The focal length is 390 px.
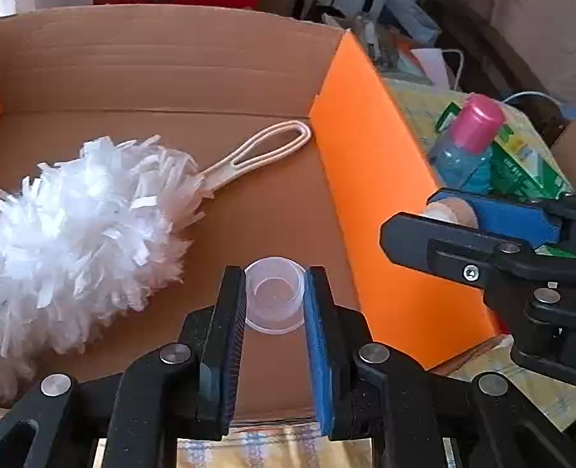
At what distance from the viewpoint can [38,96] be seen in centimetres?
25.5

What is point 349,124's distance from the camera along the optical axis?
0.262 m

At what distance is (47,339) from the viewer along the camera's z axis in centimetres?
15.4

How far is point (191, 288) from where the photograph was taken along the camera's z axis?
0.734 ft

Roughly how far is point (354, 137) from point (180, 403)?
0.218 meters

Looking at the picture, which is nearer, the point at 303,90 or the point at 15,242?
the point at 15,242

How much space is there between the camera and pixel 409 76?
2.289ft

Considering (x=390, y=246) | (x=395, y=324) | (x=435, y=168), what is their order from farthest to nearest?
(x=435, y=168) → (x=395, y=324) → (x=390, y=246)

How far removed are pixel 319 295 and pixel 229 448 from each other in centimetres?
12.5

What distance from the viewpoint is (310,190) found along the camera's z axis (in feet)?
0.946

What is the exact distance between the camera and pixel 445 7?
892 millimetres

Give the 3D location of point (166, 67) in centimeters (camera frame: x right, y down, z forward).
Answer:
(-9.3, -12.6, 26.9)

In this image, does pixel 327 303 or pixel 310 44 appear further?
pixel 310 44

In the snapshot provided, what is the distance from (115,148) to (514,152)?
0.349m

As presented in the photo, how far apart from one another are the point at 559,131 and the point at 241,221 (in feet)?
2.084

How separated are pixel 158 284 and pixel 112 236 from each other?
0.036m

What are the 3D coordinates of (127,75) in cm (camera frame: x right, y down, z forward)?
(-12.4, -12.0, 26.6)

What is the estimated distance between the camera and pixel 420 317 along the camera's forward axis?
18.7cm

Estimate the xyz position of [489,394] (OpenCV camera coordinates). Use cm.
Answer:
(4.2, 3.5, 6.9)

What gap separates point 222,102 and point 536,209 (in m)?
0.249

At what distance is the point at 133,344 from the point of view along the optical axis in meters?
0.195

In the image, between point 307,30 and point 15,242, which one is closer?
point 15,242

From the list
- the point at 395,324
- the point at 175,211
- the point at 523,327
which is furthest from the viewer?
the point at 395,324
